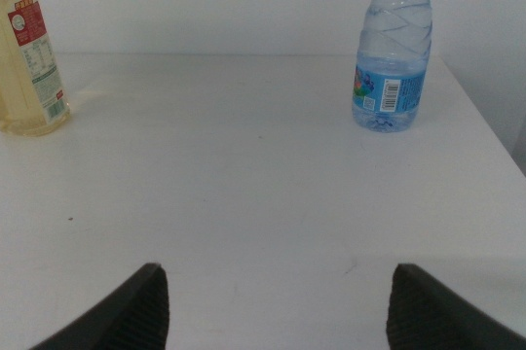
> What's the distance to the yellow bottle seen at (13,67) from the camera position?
Approx. 0.401 meters
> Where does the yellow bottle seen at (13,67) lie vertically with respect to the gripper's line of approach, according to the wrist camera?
Up 0.023 meters
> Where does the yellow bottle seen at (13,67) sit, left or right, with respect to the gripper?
Left
